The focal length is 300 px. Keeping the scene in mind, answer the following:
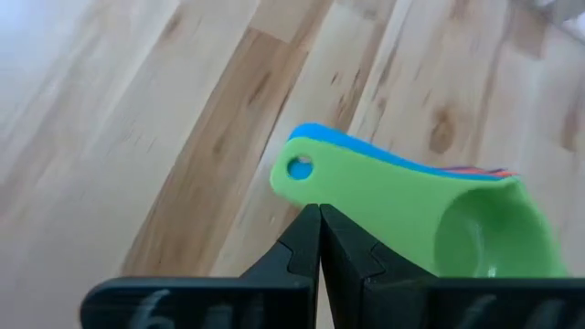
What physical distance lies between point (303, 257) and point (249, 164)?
11.8 centimetres

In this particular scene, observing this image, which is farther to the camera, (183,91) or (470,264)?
(183,91)

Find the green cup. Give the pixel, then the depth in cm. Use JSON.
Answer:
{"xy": [430, 215], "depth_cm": 12.3}

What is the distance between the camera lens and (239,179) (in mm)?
175

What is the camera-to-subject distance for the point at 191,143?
0.173m

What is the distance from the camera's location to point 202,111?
17.8 centimetres

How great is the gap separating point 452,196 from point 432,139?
0.312 feet

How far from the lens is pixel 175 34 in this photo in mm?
183

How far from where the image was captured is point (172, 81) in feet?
0.581

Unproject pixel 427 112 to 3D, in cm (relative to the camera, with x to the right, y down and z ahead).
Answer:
(9.5, -3.9, 21.2)

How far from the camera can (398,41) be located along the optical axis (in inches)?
8.59

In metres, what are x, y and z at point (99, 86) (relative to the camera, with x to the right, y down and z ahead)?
(-0.112, -0.046, 0.168)

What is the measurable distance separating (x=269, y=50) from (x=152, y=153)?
9.8 cm

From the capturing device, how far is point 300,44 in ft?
0.657

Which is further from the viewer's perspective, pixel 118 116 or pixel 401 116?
pixel 401 116

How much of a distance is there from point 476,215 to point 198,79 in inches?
6.84

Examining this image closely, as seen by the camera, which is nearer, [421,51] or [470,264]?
[470,264]

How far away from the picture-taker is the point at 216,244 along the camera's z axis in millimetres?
166
